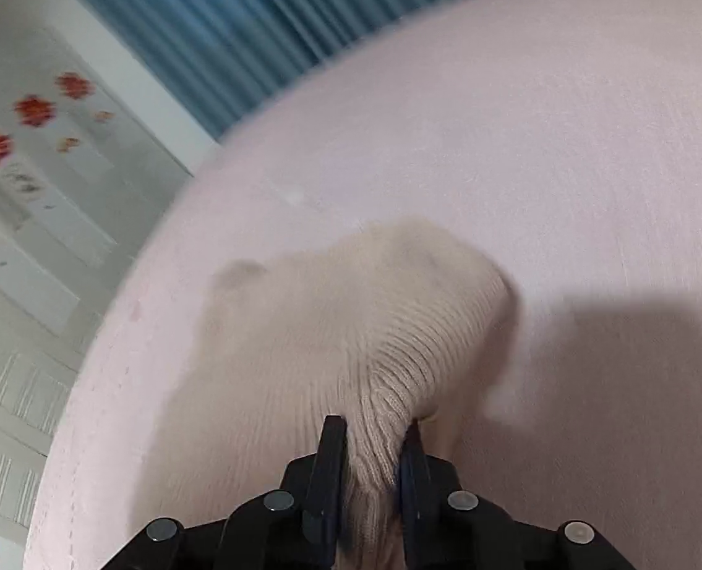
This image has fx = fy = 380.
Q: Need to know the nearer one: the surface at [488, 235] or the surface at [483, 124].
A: The surface at [488, 235]
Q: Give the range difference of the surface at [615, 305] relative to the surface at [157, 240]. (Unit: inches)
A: About -28.3 inches
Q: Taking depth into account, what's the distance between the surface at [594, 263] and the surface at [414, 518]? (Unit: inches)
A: About 6.5 inches
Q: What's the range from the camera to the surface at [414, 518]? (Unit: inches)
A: About 2.9 inches
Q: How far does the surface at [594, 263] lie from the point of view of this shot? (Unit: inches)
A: About 6.8 inches
